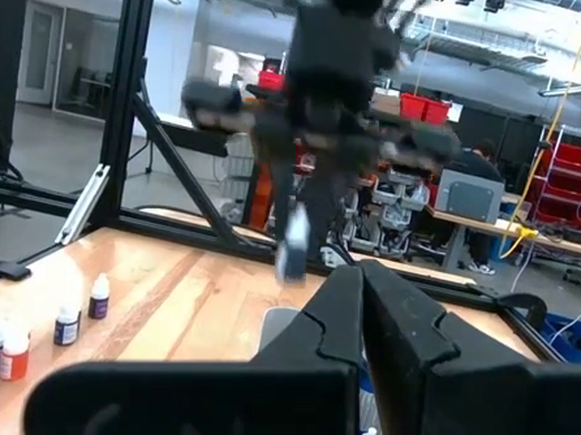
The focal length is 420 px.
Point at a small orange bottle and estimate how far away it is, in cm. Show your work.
Location: (17, 341)
Edges: (12, 379), (16, 329)
Size in the image = √((16 − 12)² + (379 − 329)²) = 50 px
Real size ≈ 4.0 cm
Distance from the camera = focal length × real size / size in the image = 420 × 4.0 / 50 = 33.6 cm
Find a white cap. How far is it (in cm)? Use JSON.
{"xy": [100, 289], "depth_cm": 45.3}
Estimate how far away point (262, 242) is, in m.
0.78
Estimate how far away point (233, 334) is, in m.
0.49
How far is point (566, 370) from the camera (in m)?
0.03
